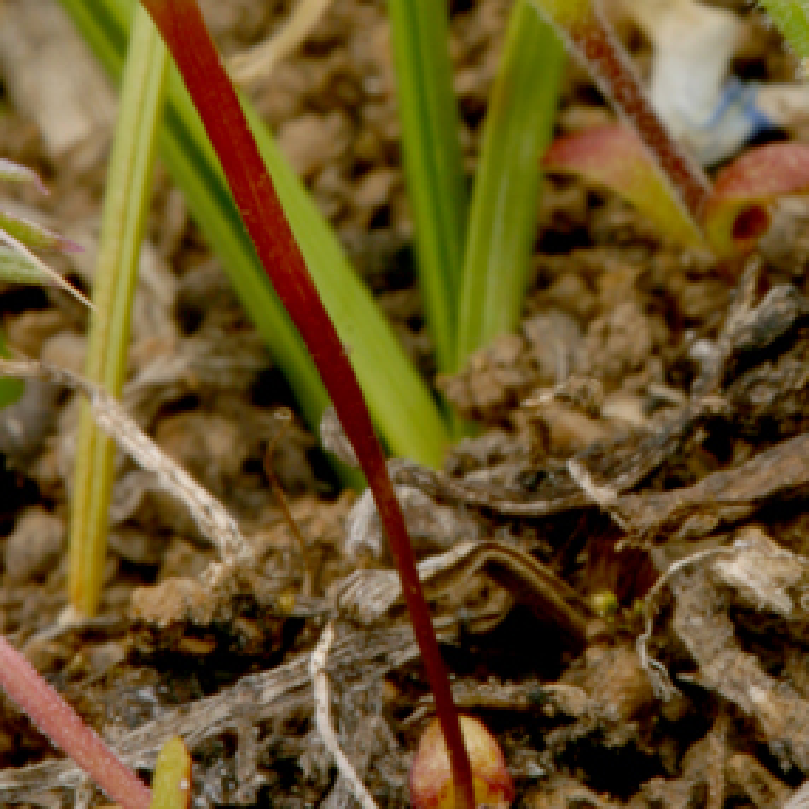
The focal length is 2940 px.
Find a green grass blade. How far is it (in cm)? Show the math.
Position in the image: (111, 304)
Opposite edges: (77, 615), (145, 15)
Apparent size = √((145 - 77)² + (615 - 15)²) = 604 px
Actual size ≈ 1.8 cm
Depth = focal length × actual size / apparent size = 2940 × 1.8 / 604 = 8.8 cm
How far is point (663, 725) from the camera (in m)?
0.07
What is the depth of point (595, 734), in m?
0.07
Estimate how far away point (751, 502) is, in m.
0.08
